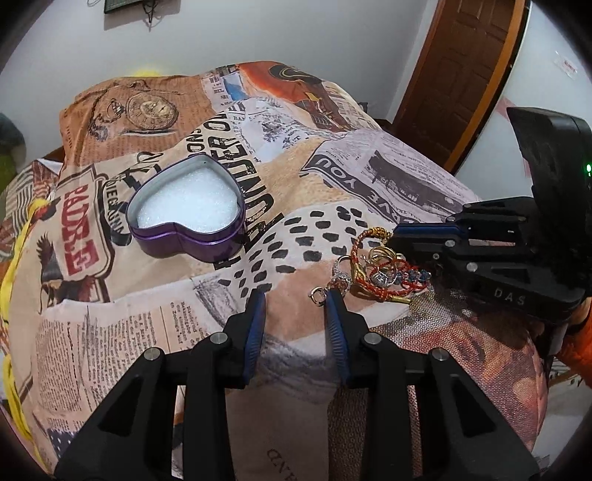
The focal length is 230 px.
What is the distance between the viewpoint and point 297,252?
142 millimetres

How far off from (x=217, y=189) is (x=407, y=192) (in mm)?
209

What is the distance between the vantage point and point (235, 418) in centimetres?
8.2

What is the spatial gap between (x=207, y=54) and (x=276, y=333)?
1400 millimetres

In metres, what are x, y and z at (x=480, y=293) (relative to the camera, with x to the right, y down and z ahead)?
(0.104, 0.032, 0.095)

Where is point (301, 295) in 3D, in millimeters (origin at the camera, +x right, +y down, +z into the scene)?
(3, 31, 123)

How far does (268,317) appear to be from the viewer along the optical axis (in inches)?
4.48

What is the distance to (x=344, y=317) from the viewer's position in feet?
0.300

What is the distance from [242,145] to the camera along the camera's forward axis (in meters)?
0.262

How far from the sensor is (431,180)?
0.270 meters

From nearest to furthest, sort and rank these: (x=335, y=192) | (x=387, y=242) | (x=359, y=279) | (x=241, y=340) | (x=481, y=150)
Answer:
(x=241, y=340) → (x=359, y=279) → (x=387, y=242) → (x=335, y=192) → (x=481, y=150)

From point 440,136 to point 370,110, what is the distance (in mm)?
689

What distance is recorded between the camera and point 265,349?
101 mm

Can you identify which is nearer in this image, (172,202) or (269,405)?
(269,405)

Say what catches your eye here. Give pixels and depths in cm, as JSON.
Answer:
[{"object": "silver clasp", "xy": [317, 294], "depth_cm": 12.3}, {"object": "purple heart-shaped tin", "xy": [187, 215], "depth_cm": 16.5}]

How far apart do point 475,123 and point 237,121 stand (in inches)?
45.35

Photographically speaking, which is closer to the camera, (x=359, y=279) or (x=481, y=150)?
(x=359, y=279)

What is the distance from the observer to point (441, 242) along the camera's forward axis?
130mm
